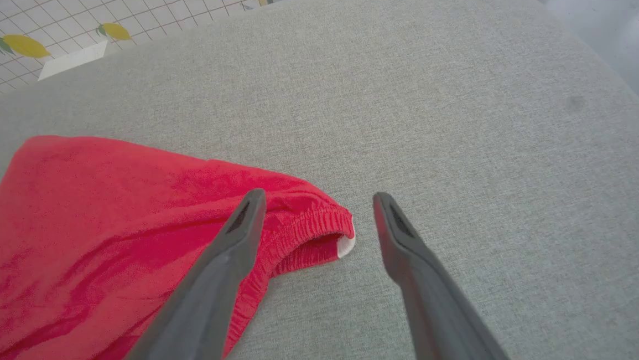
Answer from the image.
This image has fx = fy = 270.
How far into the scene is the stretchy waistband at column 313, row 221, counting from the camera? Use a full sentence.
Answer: The camera is separated from the stretchy waistband at column 313, row 221 by 6.5 inches.
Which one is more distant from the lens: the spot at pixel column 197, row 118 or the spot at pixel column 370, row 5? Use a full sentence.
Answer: Of the spot at pixel column 197, row 118 and the spot at pixel column 370, row 5, the more distant from the viewpoint is the spot at pixel column 370, row 5.
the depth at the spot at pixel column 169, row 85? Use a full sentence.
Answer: The spot at pixel column 169, row 85 is at a depth of 10.8 inches.
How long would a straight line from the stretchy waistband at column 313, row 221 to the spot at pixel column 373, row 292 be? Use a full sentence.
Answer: The distance separating the stretchy waistband at column 313, row 221 and the spot at pixel column 373, row 292 is roughly 2.3 inches.
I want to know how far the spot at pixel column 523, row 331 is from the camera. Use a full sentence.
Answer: Relative to the camera, the spot at pixel column 523, row 331 sits at a depth of 6.2 inches.
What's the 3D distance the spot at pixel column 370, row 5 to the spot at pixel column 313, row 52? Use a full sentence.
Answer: From the spot at pixel column 370, row 5 to the spot at pixel column 313, row 52 it is 3.8 inches.
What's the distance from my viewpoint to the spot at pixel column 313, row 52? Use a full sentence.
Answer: The spot at pixel column 313, row 52 lies at roughly 10.7 inches from the camera.
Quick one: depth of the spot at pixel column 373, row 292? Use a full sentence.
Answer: The spot at pixel column 373, row 292 lies at roughly 6.8 inches from the camera.
